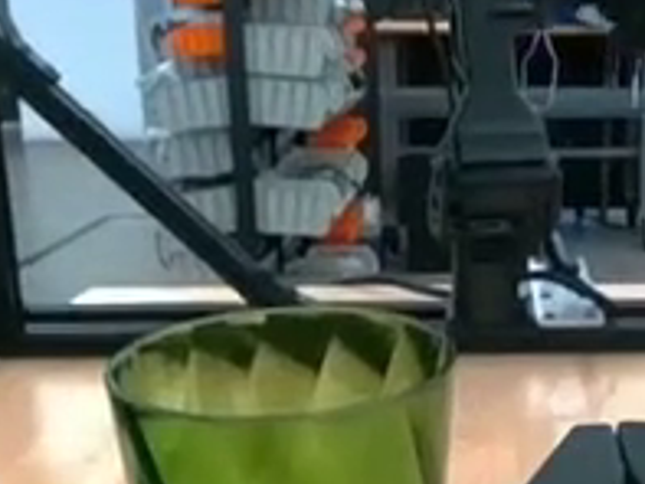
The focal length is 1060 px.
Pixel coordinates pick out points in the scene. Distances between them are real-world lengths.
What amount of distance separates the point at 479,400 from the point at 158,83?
225.4 centimetres

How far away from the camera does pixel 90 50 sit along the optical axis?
557.5 cm

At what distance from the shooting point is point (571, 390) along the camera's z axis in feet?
2.21

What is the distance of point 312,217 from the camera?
9.365 ft

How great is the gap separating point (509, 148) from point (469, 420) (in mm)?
197

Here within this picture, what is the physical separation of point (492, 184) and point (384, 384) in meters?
0.43

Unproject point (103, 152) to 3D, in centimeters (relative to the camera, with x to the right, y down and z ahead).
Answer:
(-14.5, -6.1, 76.6)

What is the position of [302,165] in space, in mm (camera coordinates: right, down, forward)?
(-40, -207, 2940)

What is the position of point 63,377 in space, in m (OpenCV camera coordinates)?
(-0.171, 0.093, 0.759)

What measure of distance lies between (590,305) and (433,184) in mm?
151

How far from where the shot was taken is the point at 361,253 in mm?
3042

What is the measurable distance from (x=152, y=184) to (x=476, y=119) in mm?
229

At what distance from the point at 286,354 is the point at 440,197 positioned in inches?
17.15

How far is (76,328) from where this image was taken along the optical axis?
81.0cm

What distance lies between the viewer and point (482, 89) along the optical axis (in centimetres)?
72.1

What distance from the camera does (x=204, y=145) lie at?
2.82 m

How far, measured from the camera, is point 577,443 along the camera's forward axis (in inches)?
3.75

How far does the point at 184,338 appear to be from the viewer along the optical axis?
309mm
